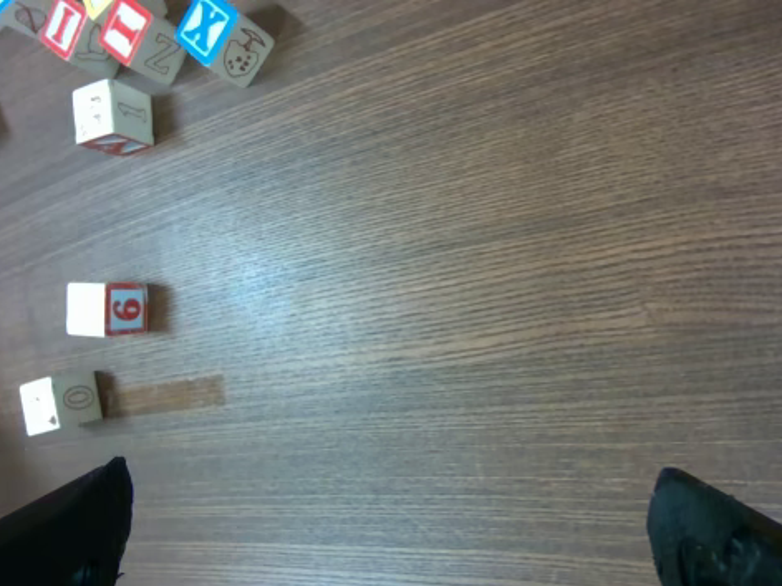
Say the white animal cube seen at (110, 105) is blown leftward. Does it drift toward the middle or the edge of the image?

the edge

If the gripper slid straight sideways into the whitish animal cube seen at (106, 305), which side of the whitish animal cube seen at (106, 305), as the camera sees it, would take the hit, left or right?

right

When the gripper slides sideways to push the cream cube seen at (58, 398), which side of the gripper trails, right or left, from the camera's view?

right

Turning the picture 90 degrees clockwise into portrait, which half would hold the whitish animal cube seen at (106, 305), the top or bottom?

top

